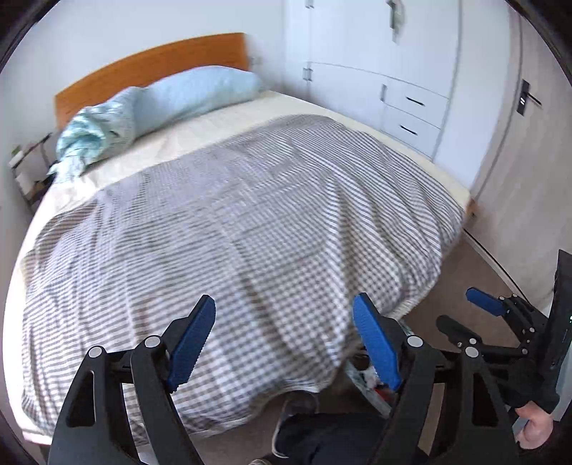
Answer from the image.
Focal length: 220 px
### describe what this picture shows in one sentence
A bedroom with a bed under a striped cover, pillows at the head end, white cabinets behind it, and black and blue gripper parts in the foreground.

### The point at (193, 93) and the point at (364, 379): which of them is farther from the lens?
the point at (193, 93)

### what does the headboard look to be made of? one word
wood

### the depth at the bed at (232, 222)?
around 47.8 centimetres

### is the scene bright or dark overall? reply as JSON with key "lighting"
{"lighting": "bright"}

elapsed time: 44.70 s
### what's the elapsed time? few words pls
44.70 s elapsed

